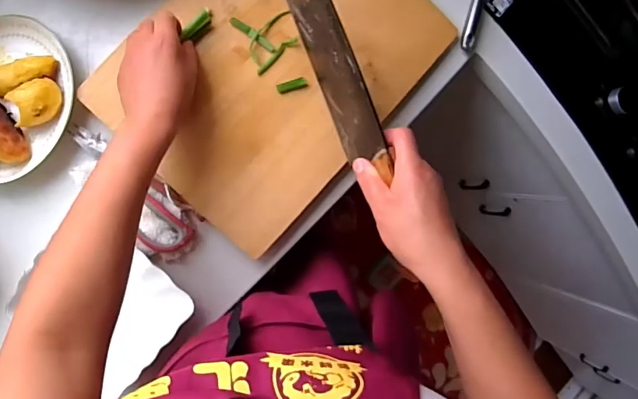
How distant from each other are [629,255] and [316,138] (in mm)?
566

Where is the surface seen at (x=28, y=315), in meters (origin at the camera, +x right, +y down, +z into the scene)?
(-0.201, 0.082, 0.284)

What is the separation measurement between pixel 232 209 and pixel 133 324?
177 millimetres

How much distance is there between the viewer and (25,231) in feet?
1.606

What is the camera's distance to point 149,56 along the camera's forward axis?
1.386 ft

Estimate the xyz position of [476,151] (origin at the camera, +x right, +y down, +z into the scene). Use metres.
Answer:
(0.306, -0.091, 0.889)

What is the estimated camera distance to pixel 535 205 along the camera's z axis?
2.771 ft

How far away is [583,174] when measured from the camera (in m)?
0.652

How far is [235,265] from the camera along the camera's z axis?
541 mm

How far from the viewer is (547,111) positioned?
624mm

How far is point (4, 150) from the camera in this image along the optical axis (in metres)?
0.448

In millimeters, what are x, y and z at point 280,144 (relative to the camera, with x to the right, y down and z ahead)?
(-41, -60, 522)

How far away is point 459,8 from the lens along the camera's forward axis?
576mm

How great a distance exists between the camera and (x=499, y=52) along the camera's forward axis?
1.971ft
